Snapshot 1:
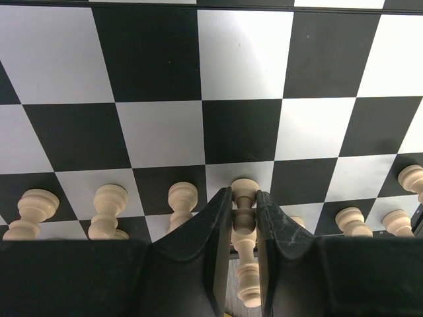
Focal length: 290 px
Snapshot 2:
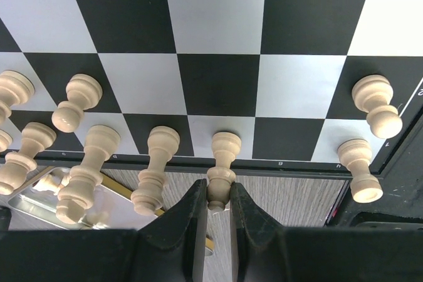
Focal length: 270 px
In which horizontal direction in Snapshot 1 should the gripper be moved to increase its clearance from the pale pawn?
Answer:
right
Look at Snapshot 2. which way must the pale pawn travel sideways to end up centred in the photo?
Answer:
right
